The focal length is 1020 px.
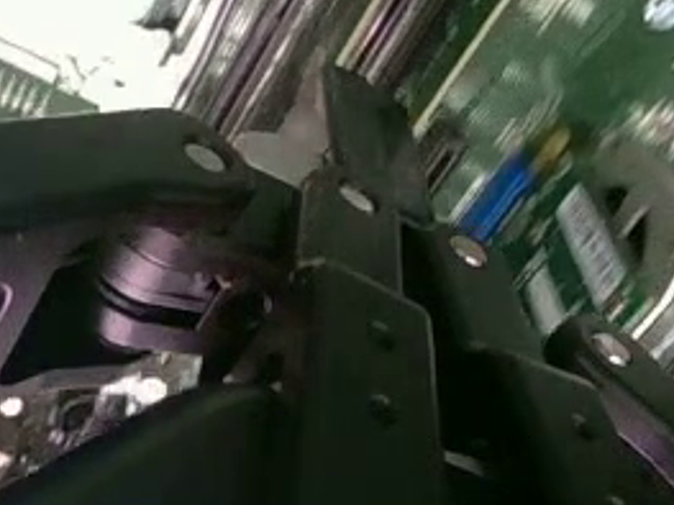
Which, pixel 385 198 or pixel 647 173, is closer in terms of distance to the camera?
pixel 385 198

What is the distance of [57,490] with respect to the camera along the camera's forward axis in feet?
0.24

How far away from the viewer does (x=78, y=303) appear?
0.11 m

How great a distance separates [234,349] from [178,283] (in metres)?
0.01

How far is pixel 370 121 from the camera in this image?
0.16 meters

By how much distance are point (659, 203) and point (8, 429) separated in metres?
0.18

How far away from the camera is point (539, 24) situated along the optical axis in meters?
0.22

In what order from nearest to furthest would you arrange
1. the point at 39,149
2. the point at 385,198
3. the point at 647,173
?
the point at 39,149 → the point at 385,198 → the point at 647,173

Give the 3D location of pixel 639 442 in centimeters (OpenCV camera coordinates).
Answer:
(3.4, 2.1, 11.7)

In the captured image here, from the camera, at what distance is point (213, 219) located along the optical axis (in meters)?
0.12

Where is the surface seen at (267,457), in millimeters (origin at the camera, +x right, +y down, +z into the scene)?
(-6, 17, 84)

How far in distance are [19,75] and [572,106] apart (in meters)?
0.13

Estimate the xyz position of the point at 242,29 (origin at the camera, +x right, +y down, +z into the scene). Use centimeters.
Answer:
(-2.1, -4.9, 21.9)

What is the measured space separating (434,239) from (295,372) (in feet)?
0.17

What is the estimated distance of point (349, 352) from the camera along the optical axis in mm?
94

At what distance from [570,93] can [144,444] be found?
17.4 centimetres

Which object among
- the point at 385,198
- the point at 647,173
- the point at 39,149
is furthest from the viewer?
the point at 647,173

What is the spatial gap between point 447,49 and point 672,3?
0.05 meters

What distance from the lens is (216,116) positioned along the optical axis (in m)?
0.23

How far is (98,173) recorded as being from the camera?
0.10m

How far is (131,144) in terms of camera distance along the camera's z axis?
0.372 feet

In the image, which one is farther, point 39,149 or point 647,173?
point 647,173
